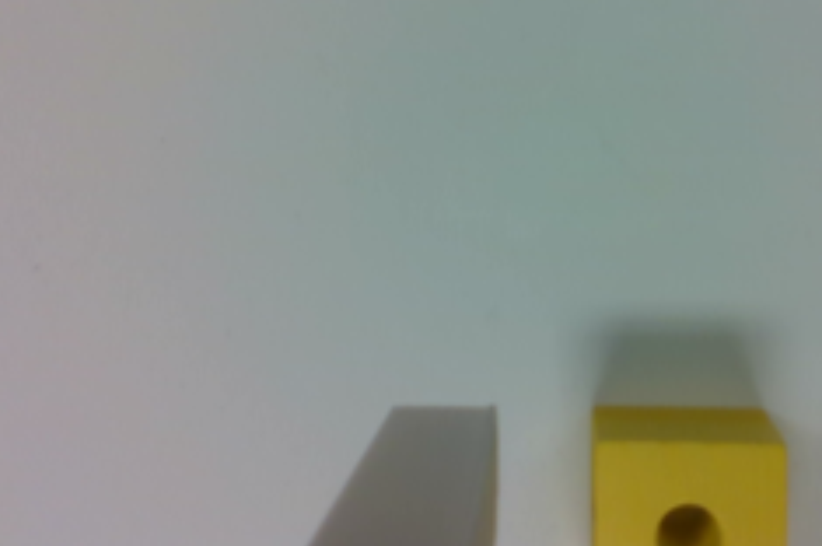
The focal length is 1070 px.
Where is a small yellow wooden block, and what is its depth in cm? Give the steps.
Position in the image: (687, 477)
Endpoints: (592, 490), (785, 490)
Apparent size = 785 - 592 = 193 px
Real size ≈ 4.9 cm
Distance from the camera = focal length * real size / apparent size = 1070 * 4.9 / 193 = 27.2 cm
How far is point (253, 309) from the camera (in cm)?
30.7
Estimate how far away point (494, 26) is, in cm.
30.1
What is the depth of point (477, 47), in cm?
30.1
